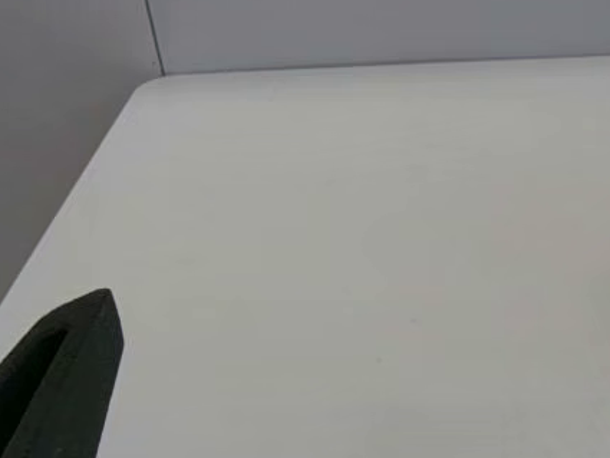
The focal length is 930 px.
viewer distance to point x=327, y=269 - 508 mm.
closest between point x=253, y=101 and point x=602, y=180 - Point x=602, y=180.
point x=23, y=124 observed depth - 781 mm.
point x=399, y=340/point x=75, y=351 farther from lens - Point x=399, y=340.
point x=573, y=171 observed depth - 567 mm.
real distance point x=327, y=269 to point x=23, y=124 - 373 mm.
